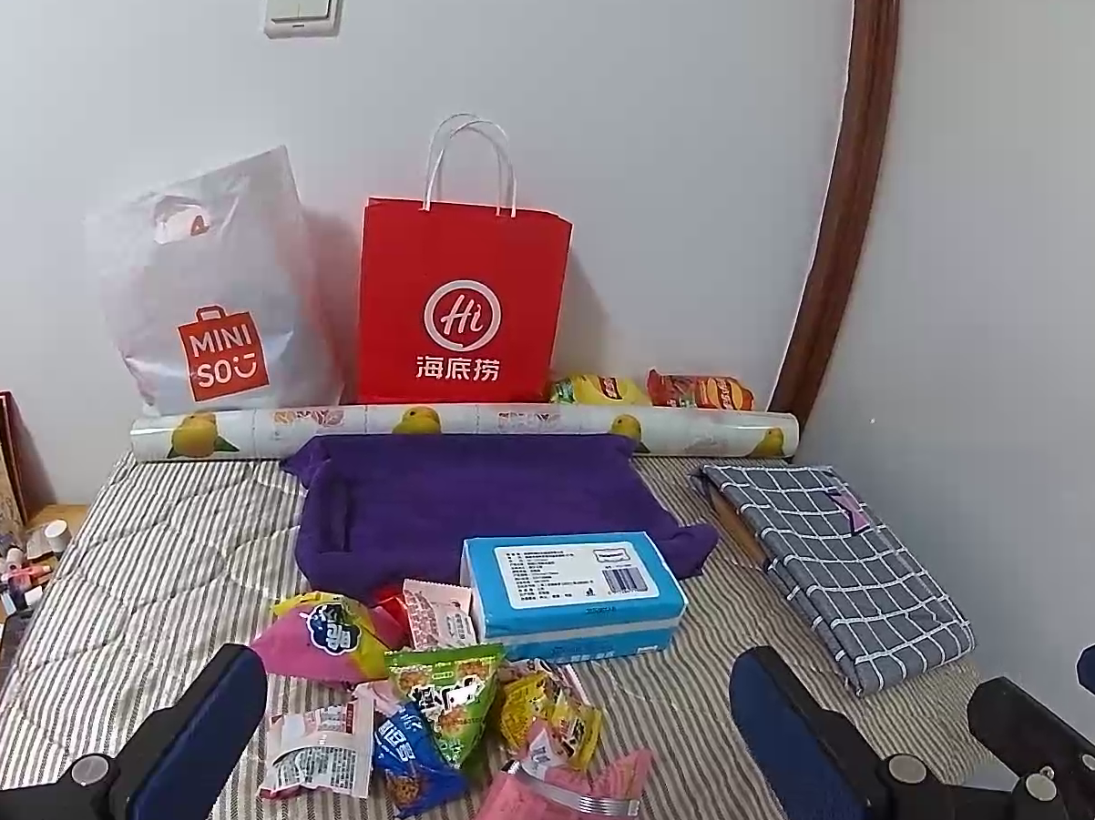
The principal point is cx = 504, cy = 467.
**With axes x right, y up, z backward, give the vector in cm that goes from the camera to the blue tissue pack.**
(6.9, -7.5, -38.8)

